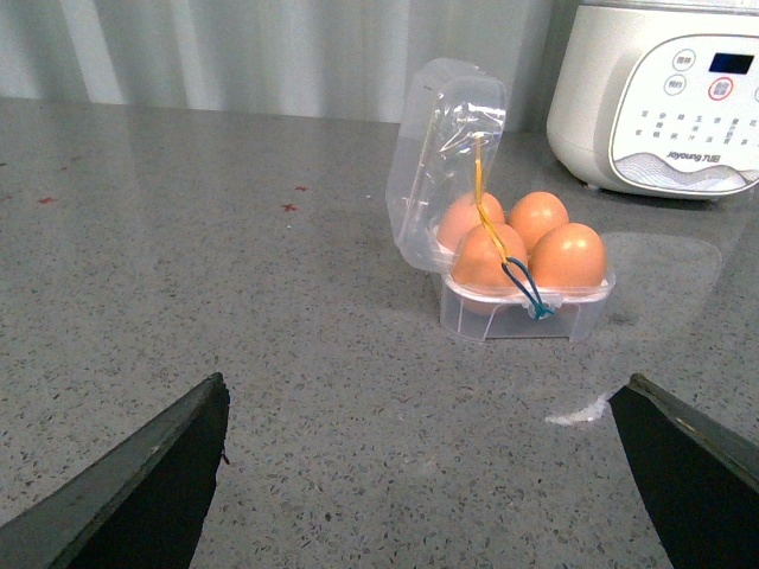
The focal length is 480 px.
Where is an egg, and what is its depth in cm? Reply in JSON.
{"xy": [567, 260], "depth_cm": 25.5}
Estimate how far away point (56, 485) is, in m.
0.184
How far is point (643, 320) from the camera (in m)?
0.299
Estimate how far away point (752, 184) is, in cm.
43.5
